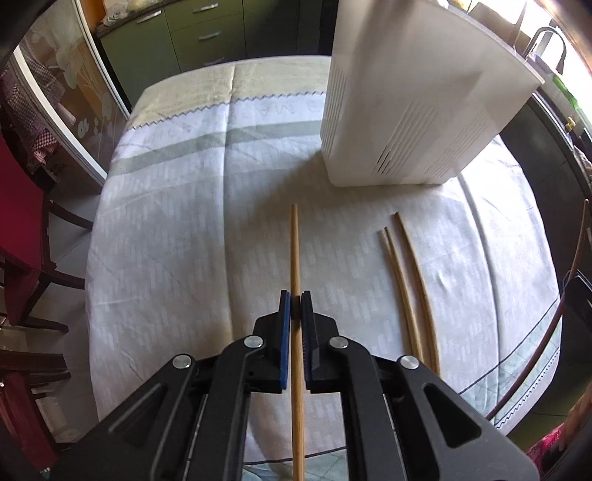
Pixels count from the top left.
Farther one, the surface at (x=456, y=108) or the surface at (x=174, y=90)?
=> The surface at (x=174, y=90), it's more distant.
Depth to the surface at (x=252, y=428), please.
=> Around 12.1 centimeters.
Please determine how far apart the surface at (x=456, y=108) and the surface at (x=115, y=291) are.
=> About 28.4 centimeters.
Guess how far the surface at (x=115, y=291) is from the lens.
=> Its depth is about 14.7 centimeters.
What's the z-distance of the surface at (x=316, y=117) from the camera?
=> I'd estimate 21.5 centimeters.
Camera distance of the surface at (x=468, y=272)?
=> I'd say 16.6 centimeters.
